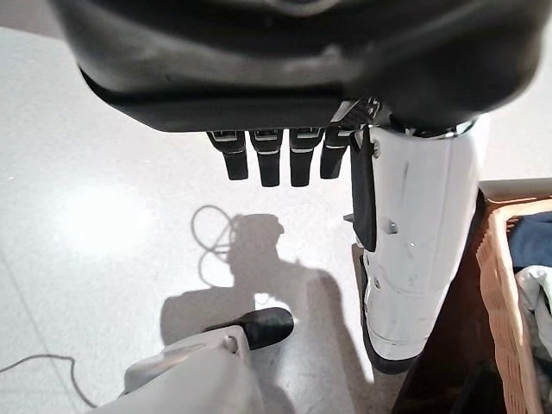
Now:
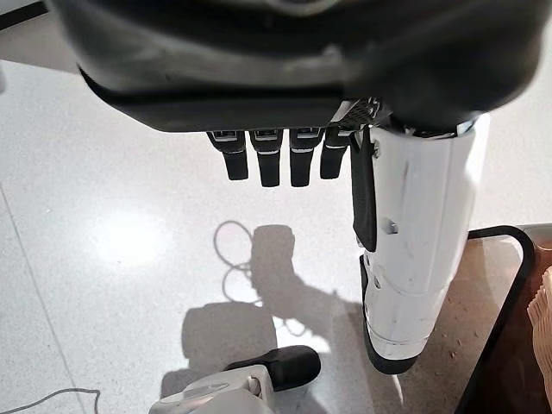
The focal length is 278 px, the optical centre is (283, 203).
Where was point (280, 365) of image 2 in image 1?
[255, 325]
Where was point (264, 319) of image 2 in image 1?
[239, 284]
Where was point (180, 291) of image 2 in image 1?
[155, 259]
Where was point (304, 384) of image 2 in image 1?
[277, 342]
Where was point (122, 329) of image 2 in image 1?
[96, 296]
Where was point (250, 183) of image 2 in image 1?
hidden
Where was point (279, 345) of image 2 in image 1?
[254, 308]
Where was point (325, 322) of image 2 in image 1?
[298, 285]
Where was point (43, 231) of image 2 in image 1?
[7, 199]
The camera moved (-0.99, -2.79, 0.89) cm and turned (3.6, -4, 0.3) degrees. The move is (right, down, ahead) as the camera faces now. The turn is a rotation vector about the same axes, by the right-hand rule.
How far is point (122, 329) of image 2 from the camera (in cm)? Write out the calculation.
Same point in image 1: (96, 296)
Lens distortion: small
Corrected for the turn = (96, 296) rotated by (-3.6, 4, -0.3) degrees = (120, 312)
Shift in y = 312 - 329 = -17 px
Pixels from centre = 312 - 203 = 109 px
Depth = (focal length × move down - pixels from centre × move ahead) / shift = (278 × (-2.79) - 109 × 0.89) / (-17) = (-775.62 - 97.01) / (-17) = -872.63 / (-17) = 51.3 cm
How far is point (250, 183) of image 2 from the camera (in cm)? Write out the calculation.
Same point in image 1: hidden, so can't triangulate
Depth ≈ 63.1 cm
